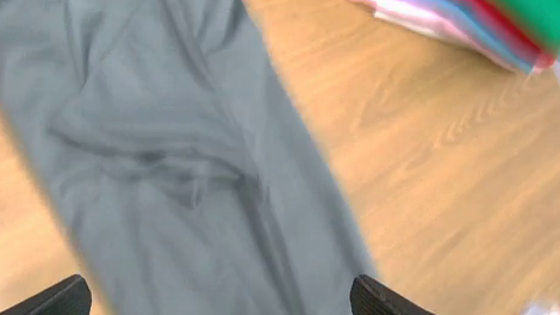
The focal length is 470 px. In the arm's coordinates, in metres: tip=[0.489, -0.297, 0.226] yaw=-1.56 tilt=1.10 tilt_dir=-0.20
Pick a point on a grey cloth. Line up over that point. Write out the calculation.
Grey cloth: at (168, 146)
Going straight down, the gripper lands at: (121, 300)
Offset right in the picture ≈ 0.030 m
Offset up in the picture ≈ 0.120 m
Picture right, in the arm's axes = (cos(yaw), sin(yaw)) = (cos(-1.56), sin(-1.56)) = (0.011, -1.000)
Picture up, in the arm's axes = (-sin(yaw), cos(yaw)) = (1.000, 0.011)
Move = offset right × picture right + offset up × picture up = 0.030 × (0.011, -1.000) + 0.120 × (1.000, 0.011) = (0.120, -0.029) m
Target = tip + move = (0.489, -0.297) + (0.120, -0.029) = (0.609, -0.326) m
Distance to move = √(0.120² + (-0.029)²) = 0.123 m
Lined up before the move (within 0.02 m)? 0.123 ≥ 0.02, so no
